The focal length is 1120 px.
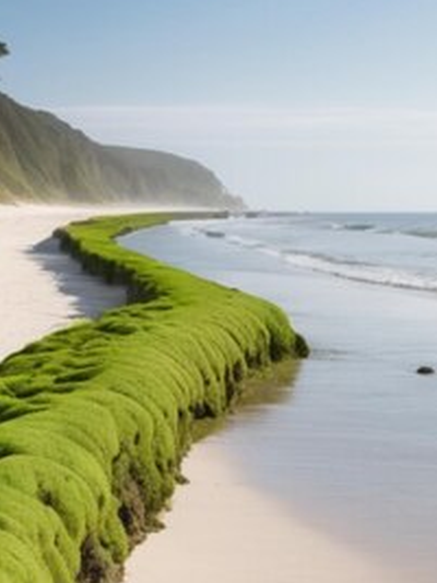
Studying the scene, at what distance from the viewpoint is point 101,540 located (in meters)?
6.30

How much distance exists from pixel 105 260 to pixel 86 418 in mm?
21283

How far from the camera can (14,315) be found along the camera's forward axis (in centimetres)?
1880

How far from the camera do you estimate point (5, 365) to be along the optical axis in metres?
10.3

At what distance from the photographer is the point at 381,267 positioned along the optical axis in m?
42.3

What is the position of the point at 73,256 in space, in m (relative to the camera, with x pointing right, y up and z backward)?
(-4.78, 1.14, -36.85)

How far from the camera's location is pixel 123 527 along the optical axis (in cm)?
698

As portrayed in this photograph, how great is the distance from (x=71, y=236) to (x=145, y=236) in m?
21.6

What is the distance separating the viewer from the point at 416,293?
97.0ft

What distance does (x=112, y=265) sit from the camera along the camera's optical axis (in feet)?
88.9

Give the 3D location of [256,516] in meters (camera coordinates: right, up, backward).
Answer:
(0.27, -1.62, -7.98)

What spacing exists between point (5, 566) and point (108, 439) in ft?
8.15

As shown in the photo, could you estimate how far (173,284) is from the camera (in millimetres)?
19469

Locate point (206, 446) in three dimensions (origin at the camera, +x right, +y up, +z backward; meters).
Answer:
(-0.11, -1.45, -10.42)

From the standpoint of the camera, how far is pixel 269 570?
267 inches
